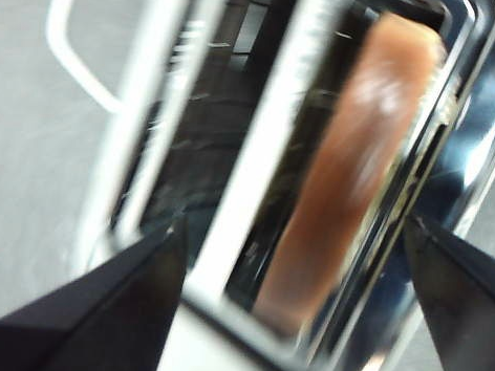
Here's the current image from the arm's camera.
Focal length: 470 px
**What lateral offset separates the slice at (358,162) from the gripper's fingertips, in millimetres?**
18 right

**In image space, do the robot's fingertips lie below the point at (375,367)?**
no

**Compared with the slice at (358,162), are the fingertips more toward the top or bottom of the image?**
bottom

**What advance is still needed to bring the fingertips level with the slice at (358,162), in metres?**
0.010

